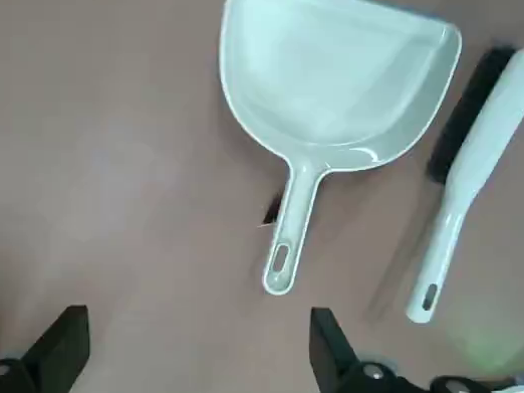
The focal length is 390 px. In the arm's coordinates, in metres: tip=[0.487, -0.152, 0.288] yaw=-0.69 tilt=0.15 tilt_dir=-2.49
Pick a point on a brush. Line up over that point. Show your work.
Brush: pixel (505, 85)
Where the gripper would land: (228, 163)
Gap right in the image ≈ 0.257 m
Gap up in the image ≈ 0.085 m
Image right, in the arm's axes = (cos(yaw), sin(yaw)) = (cos(-0.69), sin(-0.69)) = (0.771, -0.637)
Image up, in the arm's axes = (-sin(yaw), cos(yaw)) = (0.637, 0.771)
Move = gap right · image right + gap up · image up = 0.257 · (0.771, -0.637) + 0.085 · (0.637, 0.771) = (0.252, -0.098) m
Target = tip + move = (0.487, -0.152) + (0.252, -0.098) = (0.739, -0.250) m
Length of the move = √(0.252² + (-0.098)²) = 0.270 m
Lined up before moving (within 0.02 m)? 0.270 ≥ 0.02, so no
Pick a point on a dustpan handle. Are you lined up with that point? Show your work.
Dustpan handle: pixel (304, 181)
Where the gripper would land: (228, 163)
Gap right in the image ≈ 0.077 m
Gap up in the image ≈ -0.007 m
Image right, in the arm's axes = (cos(yaw), sin(yaw)) = (cos(-0.69), sin(-0.69)) = (0.771, -0.637)
Image up, in the arm's axes = (-sin(yaw), cos(yaw)) = (0.637, 0.771)
Move = gap right · image right + gap up · image up = 0.077 · (0.771, -0.637) + (-0.007) · (0.637, 0.771) = (0.055, -0.054) m
Target = tip + move = (0.487, -0.152) + (0.055, -0.054) = (0.542, -0.206) m
Length of the move = √(0.055² + (-0.054)²) = 0.077 m
Lined up (within 0.02 m)? 0.077 ≥ 0.02, so no
